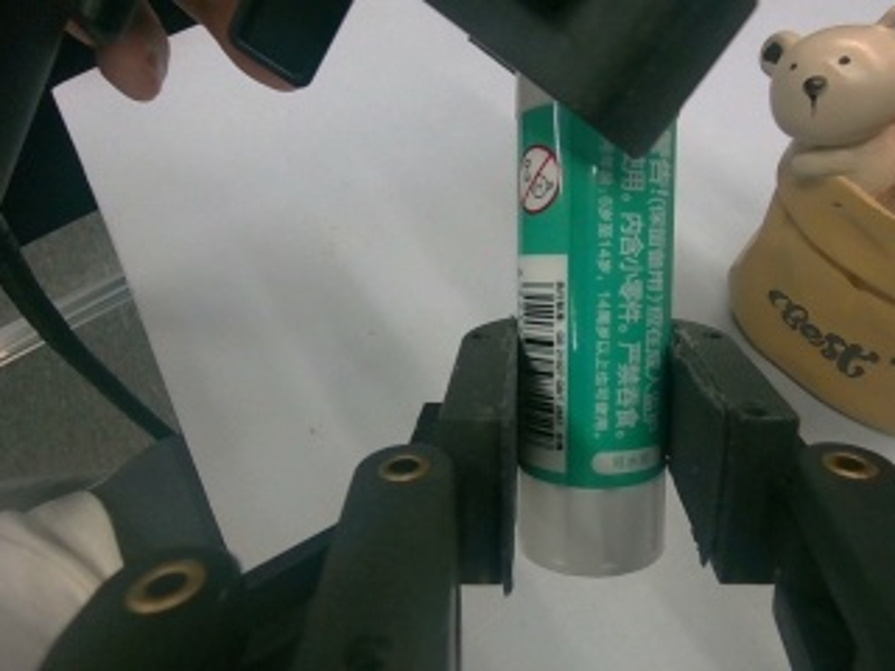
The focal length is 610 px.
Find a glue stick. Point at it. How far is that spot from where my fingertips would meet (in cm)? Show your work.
Where the fingertips would meet: pixel (586, 369), depth ≈ 11.2 cm
Glue stick: pixel (594, 191), depth ≈ 7.7 cm
Ahead = object depth - fingertip depth = 7.7 - 11.2 = -3.5 cm
Right of the fingertips ≈ -0.2 cm
Down from the fingertips ≈ -2.5 cm
Total distance = √(ahead² + right² + down²) = √((-3.5)² + (-0.2)² + (-2.5)²) = 4.3 cm
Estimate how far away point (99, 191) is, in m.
0.300
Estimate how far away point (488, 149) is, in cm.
27.7
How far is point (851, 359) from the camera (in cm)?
15.9
